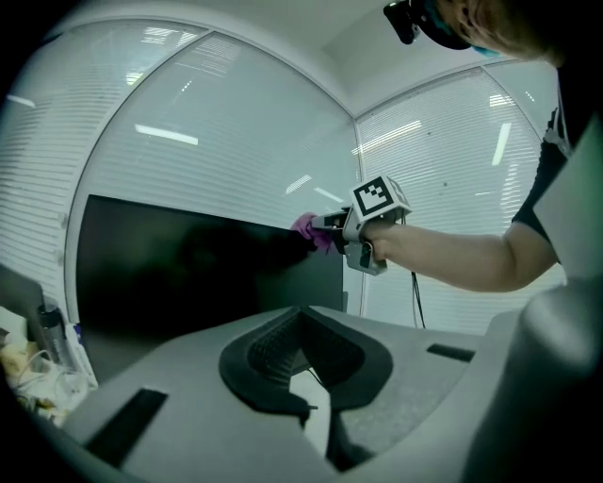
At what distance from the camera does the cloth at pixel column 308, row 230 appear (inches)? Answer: 13.3 inches from the camera.
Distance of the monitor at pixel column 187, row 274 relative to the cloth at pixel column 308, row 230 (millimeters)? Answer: Roughly 259 millimeters.
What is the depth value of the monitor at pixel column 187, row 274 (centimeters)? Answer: 18.9 centimeters.
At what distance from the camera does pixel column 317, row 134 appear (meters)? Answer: It's about 0.676 meters away.
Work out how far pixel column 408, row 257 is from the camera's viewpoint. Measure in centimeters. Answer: Estimated at 18.4 centimeters.
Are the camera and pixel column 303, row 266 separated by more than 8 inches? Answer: yes
